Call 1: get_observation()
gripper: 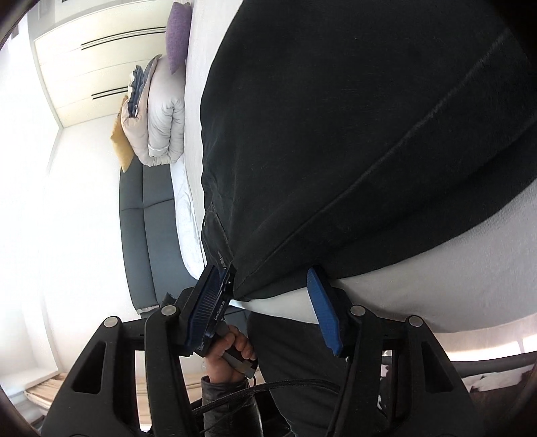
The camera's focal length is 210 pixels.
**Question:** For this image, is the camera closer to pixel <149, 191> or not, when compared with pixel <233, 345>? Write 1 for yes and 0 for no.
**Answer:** 0

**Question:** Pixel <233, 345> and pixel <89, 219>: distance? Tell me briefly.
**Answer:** The distance separating pixel <233, 345> and pixel <89, 219> is roughly 2.04 metres.

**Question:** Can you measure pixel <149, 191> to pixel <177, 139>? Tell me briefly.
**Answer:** The estimated distance from pixel <177, 139> to pixel <149, 191> is 0.90 metres.

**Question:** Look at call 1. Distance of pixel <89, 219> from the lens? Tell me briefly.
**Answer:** The camera is separated from pixel <89, 219> by 1.50 metres.

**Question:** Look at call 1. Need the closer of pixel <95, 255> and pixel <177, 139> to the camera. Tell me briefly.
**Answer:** Between pixel <177, 139> and pixel <95, 255>, the nearer to the camera turns out to be pixel <177, 139>.

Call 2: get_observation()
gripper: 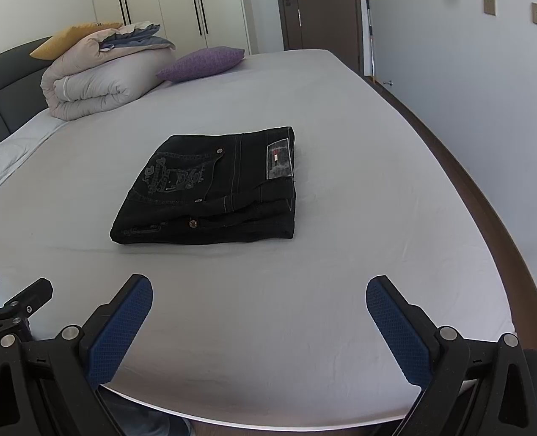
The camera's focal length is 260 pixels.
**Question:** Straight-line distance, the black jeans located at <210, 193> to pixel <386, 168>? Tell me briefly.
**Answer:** As the crow flies, the black jeans located at <210, 193> to pixel <386, 168> is 0.28 metres.

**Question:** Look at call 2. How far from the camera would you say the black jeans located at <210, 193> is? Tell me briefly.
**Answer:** In camera coordinates, the black jeans located at <210, 193> has a depth of 0.36 metres.

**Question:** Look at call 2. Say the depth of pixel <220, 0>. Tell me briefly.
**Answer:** The range from the camera to pixel <220, 0> is 1.97 metres.

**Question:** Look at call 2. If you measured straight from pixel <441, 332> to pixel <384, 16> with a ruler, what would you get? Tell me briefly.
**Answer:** The segment joining pixel <441, 332> and pixel <384, 16> has a length of 2.93 metres.

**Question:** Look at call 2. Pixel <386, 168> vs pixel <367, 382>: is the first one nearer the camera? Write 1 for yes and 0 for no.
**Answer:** 0

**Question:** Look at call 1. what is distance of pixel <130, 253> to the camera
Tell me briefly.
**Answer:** Measured from the camera, pixel <130, 253> is 1.41 metres away.

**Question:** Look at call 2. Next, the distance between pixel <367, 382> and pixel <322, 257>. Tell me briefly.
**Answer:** The estimated distance from pixel <322, 257> to pixel <367, 382> is 0.15 metres.

